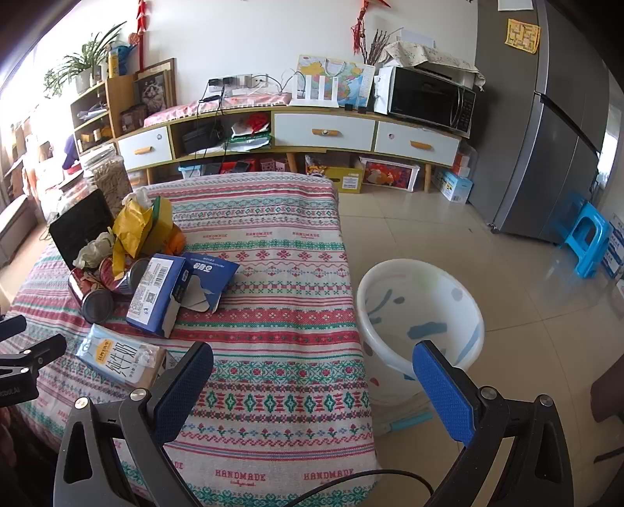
### Estimate the true distance between point column 294, row 151 and point column 231, row 133. A rough figure will do. Tell me briefly.
Close to 36 centimetres.

### the depth at point column 365, row 156? A rough figure will do. Tell me briefly.
It's 113 centimetres away.

### Estimate depth: point column 469, row 259. A rough figure will do. Tell me briefly.
Somewhere near 85 centimetres.

### Along the viewing direction, how far away is point column 294, row 151? A rough figure will do. Tell me briefly.
Somewhere near 105 centimetres.

